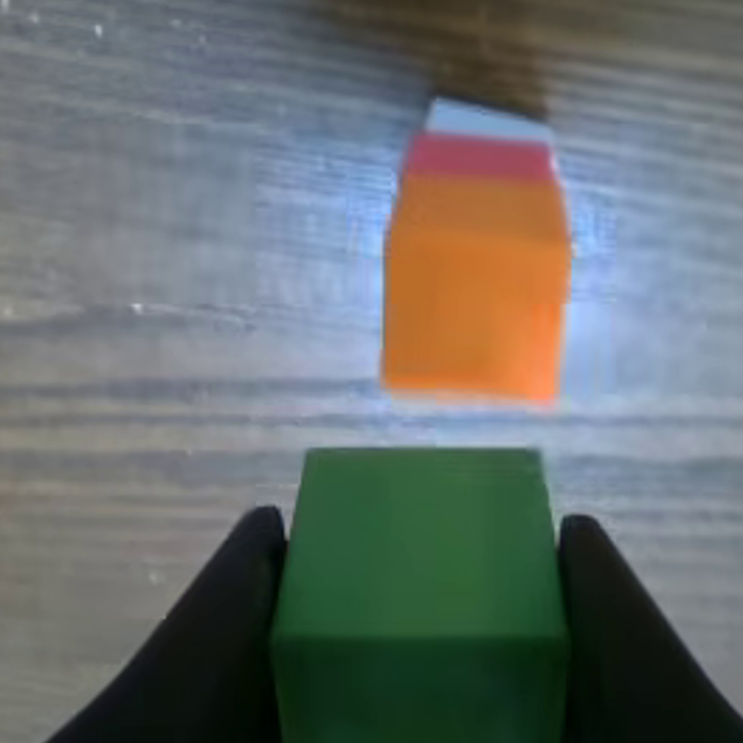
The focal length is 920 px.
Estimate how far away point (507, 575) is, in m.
0.083
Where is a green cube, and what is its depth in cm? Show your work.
Position in the image: (420, 623)
Edges: (277, 613), (564, 613)
Size in the image = 564 - 277 = 287 px
Physical size ≈ 2.5 cm
Depth = focal length × physical size / size in the image = 920 × 2.5 / 287 = 8.0 cm
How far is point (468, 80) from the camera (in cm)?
19.2
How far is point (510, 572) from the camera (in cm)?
8.4
